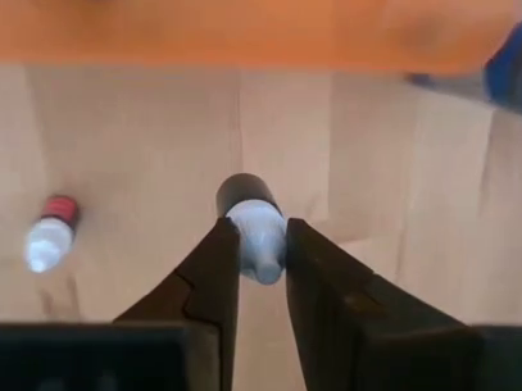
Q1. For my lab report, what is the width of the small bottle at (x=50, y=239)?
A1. 1.8 cm

